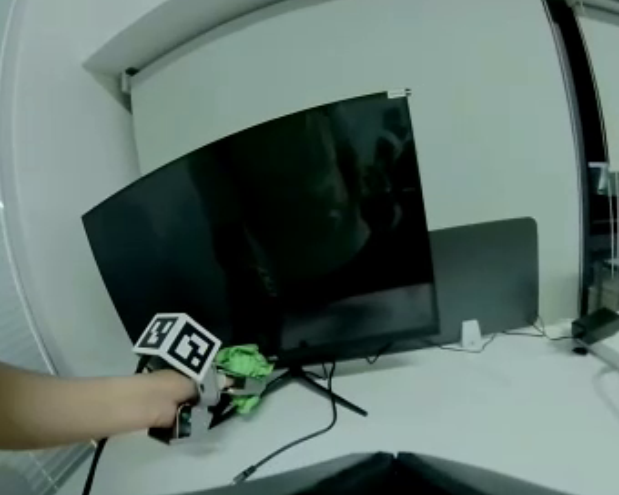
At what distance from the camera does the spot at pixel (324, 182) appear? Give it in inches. 15.5 inches
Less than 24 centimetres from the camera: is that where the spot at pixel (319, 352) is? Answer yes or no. No
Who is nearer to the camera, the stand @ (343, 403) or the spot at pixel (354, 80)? The stand @ (343, 403)
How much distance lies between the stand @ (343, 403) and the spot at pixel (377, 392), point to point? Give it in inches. 2.6 inches
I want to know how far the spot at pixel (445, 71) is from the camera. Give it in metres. 0.623 metres
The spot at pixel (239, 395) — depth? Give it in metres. 0.418 metres
